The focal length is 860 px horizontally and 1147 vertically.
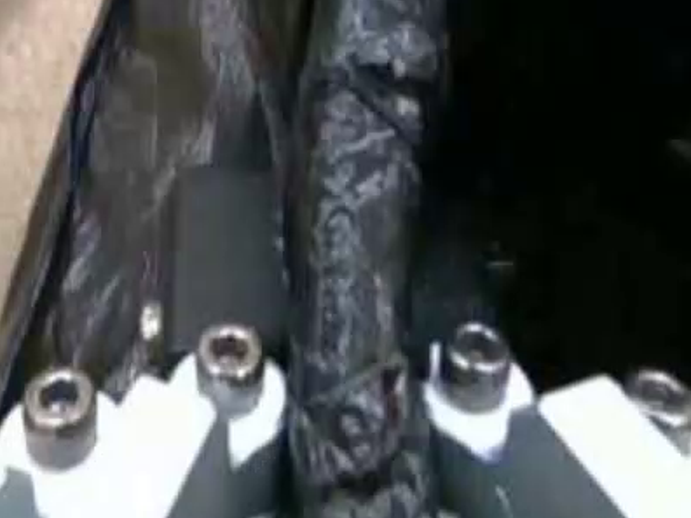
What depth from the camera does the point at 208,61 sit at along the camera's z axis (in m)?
0.129

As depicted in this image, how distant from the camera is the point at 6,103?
1.700 feet

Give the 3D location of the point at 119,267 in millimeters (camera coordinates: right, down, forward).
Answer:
(-35, 1, 128)

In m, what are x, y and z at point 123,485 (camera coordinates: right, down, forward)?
(-0.021, 0.016, 0.079)

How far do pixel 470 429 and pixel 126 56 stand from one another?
0.250 ft

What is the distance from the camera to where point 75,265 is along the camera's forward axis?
0.437 ft

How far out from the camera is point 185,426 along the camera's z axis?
86 mm

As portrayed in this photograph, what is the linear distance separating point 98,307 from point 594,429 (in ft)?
0.241

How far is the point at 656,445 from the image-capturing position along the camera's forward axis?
0.282 ft

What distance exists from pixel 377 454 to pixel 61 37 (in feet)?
1.676

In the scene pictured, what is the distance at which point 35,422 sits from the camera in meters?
0.087

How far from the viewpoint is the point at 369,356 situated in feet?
0.313

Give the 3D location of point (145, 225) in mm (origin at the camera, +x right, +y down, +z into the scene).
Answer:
(-30, -4, 128)

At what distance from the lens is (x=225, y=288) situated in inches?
4.12

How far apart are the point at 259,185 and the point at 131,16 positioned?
0.046 metres

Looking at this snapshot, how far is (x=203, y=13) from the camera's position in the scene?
0.436 feet
